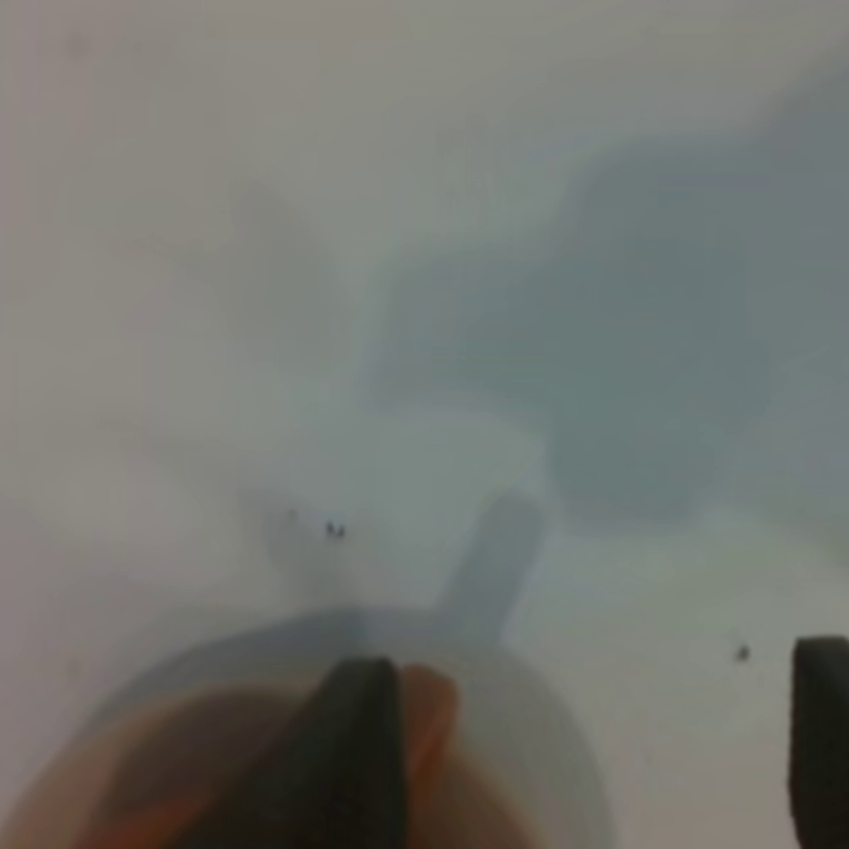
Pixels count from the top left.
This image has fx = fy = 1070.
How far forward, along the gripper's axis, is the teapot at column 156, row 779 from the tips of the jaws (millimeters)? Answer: 59mm
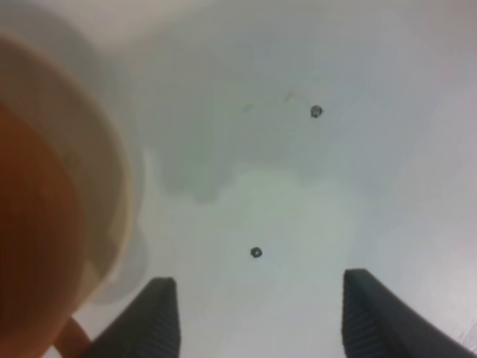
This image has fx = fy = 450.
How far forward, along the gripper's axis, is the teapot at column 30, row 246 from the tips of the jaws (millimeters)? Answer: 37mm
